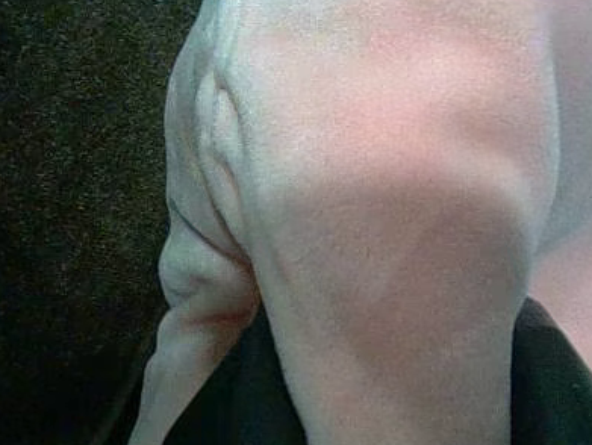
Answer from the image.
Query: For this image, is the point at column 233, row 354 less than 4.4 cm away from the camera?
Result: No.
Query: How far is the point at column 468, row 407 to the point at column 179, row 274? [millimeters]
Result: The distance is about 68 mm.
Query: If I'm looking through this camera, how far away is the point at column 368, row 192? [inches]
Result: Its depth is about 2.5 in.
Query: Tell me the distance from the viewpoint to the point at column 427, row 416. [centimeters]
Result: Depth: 6.2 cm.
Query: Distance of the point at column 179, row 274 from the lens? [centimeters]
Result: About 11.6 cm from the camera.
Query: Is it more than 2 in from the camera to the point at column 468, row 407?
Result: Yes.
